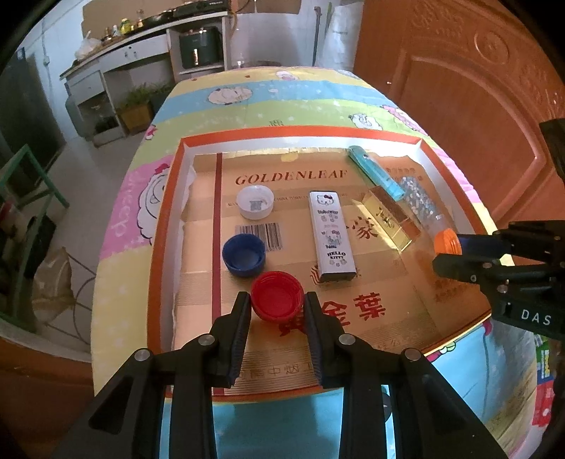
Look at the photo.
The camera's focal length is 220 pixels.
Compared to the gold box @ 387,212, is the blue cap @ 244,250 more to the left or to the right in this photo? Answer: left
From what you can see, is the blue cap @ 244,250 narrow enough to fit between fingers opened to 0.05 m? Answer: yes
